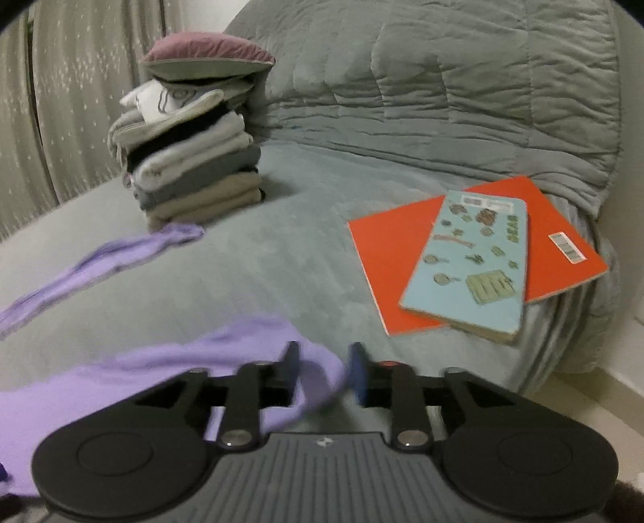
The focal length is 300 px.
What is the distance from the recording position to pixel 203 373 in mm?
84

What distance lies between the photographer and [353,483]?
44 millimetres

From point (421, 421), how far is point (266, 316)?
0.16m

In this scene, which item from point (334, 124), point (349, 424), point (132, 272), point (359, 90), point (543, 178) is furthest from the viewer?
point (334, 124)

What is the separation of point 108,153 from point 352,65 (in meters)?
2.38

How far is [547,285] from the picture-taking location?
0.651 feet

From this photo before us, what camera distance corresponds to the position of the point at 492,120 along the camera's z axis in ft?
1.05

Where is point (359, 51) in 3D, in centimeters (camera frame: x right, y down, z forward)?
(6.8, -43.2, 45.0)

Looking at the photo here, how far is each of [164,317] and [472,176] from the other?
1.317 feet

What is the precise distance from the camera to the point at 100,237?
0.47 meters

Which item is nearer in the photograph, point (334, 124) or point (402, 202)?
point (402, 202)

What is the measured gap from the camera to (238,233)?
35.7cm

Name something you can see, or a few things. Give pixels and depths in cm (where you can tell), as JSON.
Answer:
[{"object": "light blue book", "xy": [471, 262], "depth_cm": 21.9}, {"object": "lilac garment", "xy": [161, 374]}, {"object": "orange book", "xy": [387, 250], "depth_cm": 26.6}]

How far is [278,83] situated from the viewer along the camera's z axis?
28.06 inches

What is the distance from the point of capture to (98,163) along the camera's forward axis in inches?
72.04

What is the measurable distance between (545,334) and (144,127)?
1.682 feet

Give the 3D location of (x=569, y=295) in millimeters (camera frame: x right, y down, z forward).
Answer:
(228, 16, 209)

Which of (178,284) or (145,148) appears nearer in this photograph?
(178,284)
